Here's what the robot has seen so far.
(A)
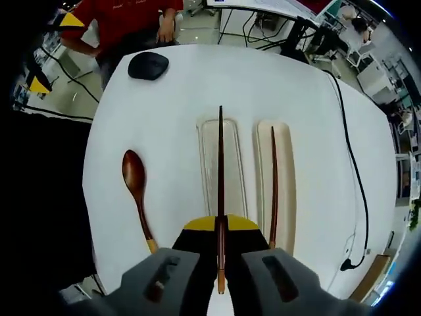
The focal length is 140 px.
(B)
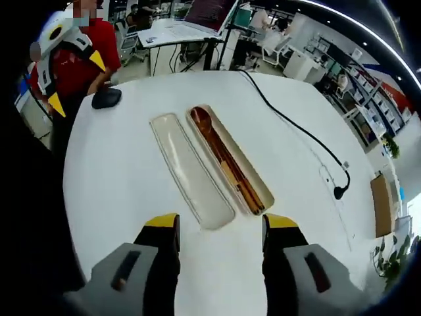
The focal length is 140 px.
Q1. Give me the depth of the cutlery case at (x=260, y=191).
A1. ~21.3 cm

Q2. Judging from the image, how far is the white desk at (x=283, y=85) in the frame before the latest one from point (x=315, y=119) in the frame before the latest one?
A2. ~9.3 cm

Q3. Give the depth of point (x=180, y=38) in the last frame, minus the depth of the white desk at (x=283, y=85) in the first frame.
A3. 7.4 cm

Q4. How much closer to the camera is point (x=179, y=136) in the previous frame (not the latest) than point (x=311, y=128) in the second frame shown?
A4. 17.8 cm

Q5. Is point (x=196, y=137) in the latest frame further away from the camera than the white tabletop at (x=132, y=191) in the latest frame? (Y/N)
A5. Y

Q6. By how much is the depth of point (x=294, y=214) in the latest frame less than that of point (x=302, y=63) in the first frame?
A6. 4.3 cm

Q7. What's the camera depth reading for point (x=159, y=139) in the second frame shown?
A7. ~24.1 cm

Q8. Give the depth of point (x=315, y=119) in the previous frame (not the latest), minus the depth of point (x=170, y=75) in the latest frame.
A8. -14.8 cm

